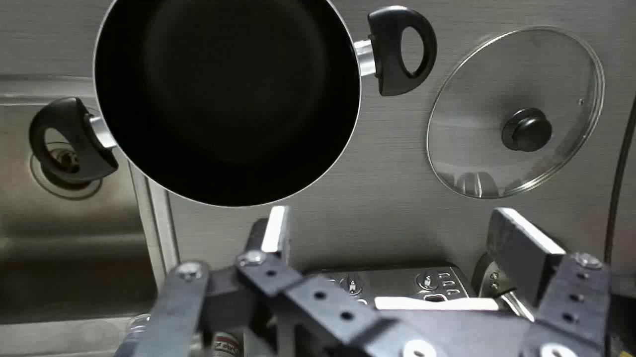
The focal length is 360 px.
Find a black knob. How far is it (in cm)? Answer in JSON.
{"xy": [526, 133], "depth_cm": 48.0}
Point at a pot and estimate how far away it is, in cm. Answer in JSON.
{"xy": [226, 76], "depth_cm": 42.6}
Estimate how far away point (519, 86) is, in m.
0.49
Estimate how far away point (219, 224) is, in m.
0.54
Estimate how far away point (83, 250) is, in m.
0.73
